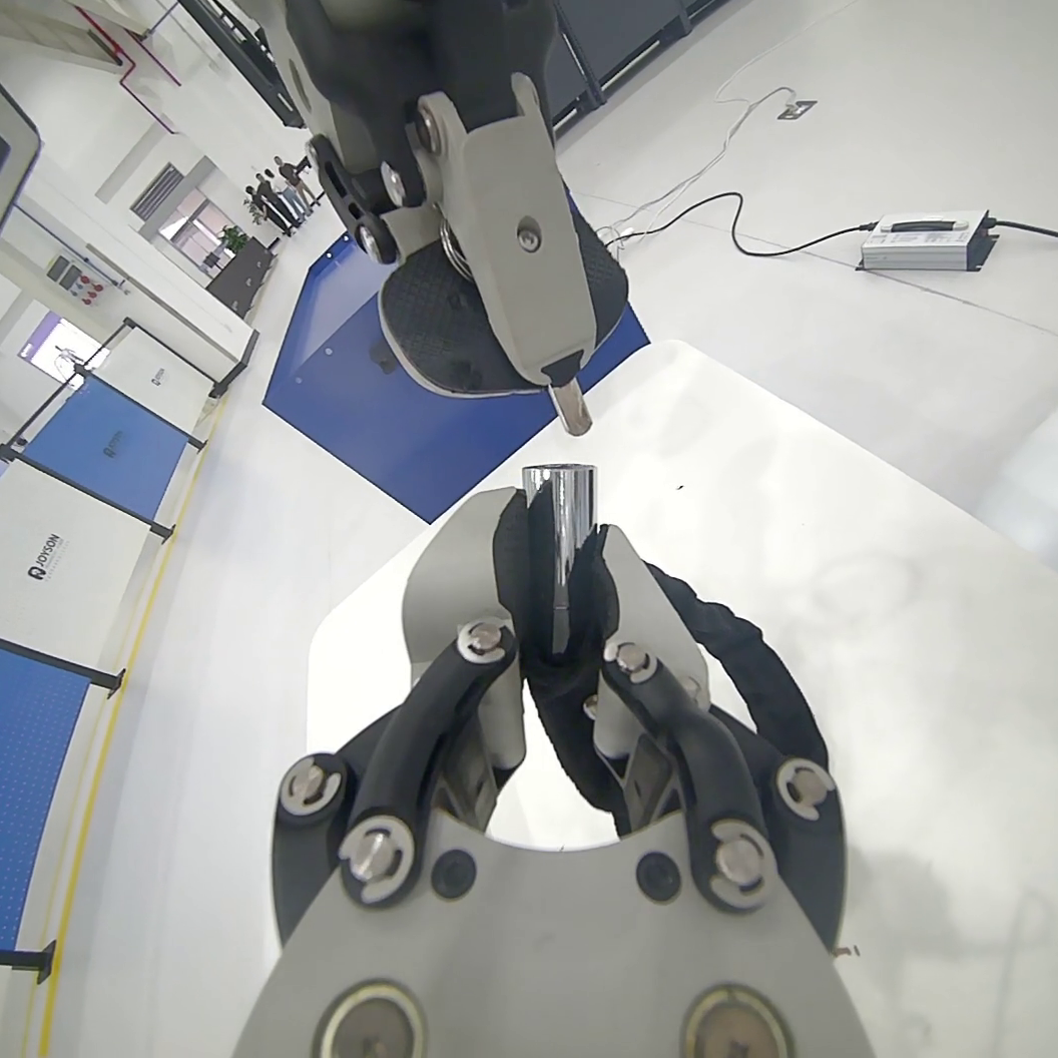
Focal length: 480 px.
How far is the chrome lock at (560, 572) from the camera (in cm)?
12.1
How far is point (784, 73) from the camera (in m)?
2.063
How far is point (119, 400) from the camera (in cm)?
403.3
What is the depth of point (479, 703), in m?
0.079
